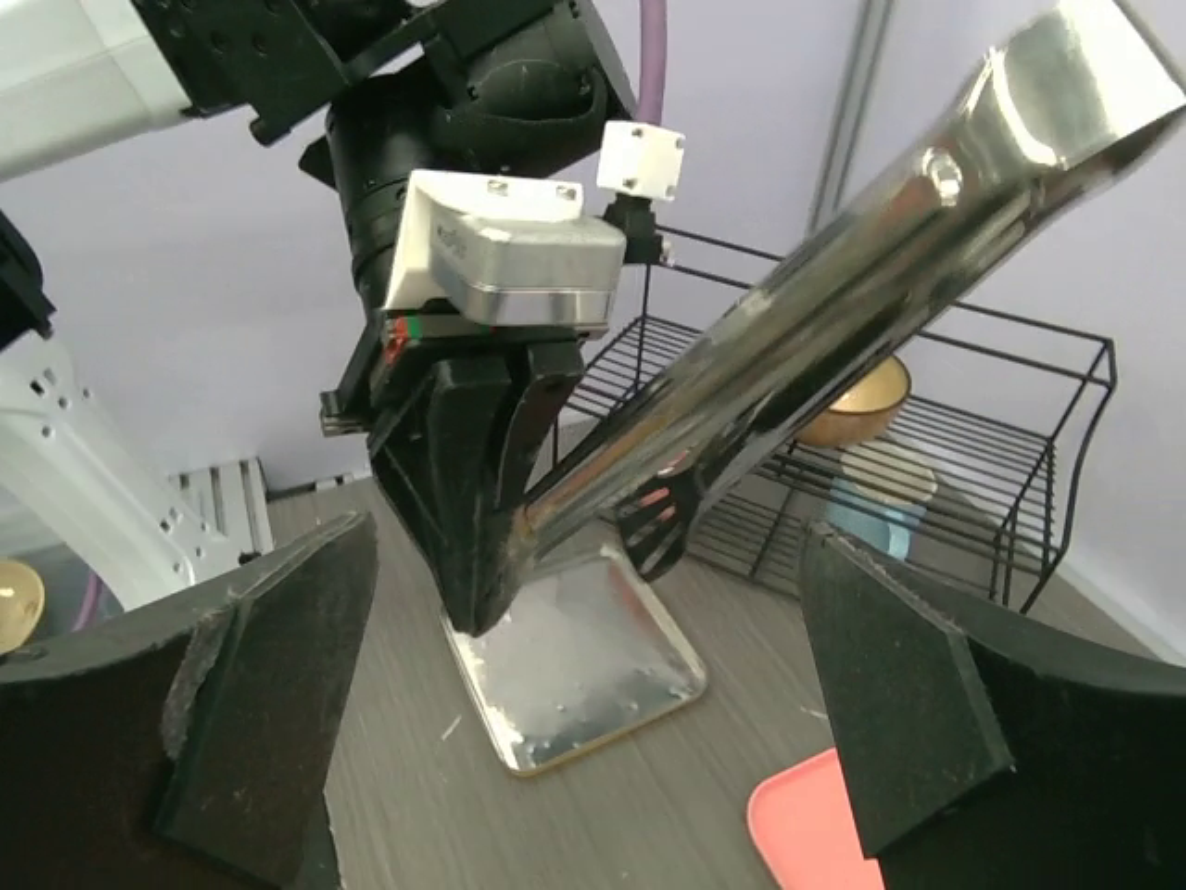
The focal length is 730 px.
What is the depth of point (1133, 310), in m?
0.635
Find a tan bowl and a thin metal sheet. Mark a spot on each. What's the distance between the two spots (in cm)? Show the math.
Tan bowl: pixel (866, 408), depth ~ 59.8 cm
Thin metal sheet: pixel (586, 659), depth ~ 61.9 cm
Gap in the image plane ~ 31.4 cm
Depth gap = 61.9 - 59.8 = 2.1 cm
Straight-line distance = sqrt(gap in the image plane**2 + depth gap**2) = sqrt(31.4**2 + 2.1**2) = 31.5 cm
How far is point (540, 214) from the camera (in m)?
0.182
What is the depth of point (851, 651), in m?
0.116
